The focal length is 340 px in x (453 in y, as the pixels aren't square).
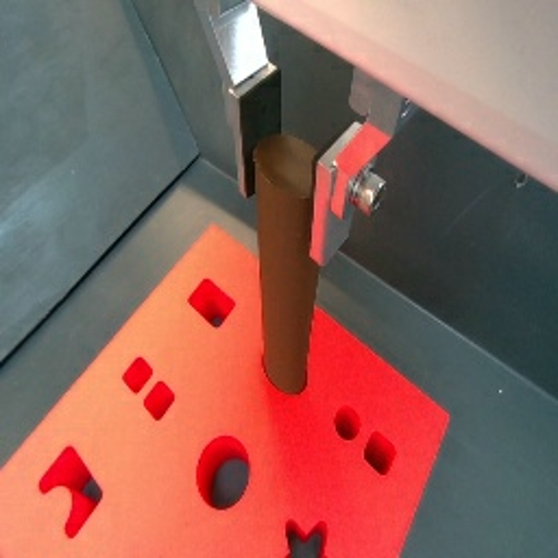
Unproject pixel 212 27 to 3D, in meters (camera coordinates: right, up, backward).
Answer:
(-0.021, 0.066, -0.118)

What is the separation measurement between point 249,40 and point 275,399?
17.6cm

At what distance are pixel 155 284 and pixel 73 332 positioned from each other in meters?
0.08

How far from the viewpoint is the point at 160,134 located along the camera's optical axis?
1.324ft

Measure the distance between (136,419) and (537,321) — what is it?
1.035 ft

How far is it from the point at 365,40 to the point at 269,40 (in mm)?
284

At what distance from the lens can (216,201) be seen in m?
0.40

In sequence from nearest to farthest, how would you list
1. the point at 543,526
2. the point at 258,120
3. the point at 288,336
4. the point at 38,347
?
the point at 258,120, the point at 288,336, the point at 543,526, the point at 38,347

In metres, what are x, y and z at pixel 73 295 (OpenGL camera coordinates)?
(-0.205, -0.013, -0.347)

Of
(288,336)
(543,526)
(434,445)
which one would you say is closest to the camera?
(288,336)

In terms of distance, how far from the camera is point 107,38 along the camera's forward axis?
38.1cm

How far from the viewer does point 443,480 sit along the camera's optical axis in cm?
26.1

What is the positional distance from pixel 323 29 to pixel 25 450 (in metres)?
0.27

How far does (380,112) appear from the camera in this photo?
99 millimetres

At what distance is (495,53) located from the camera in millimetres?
58

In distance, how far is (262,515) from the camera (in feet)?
0.69

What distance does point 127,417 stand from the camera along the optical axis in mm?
241

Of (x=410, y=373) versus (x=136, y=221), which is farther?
(x=136, y=221)

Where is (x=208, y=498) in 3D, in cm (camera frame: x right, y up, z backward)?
(-4.6, -11.8, -24.2)

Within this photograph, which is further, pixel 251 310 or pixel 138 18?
pixel 138 18

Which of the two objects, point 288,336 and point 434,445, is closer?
point 288,336

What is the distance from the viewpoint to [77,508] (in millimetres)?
223

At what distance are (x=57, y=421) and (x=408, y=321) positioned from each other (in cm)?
29.8
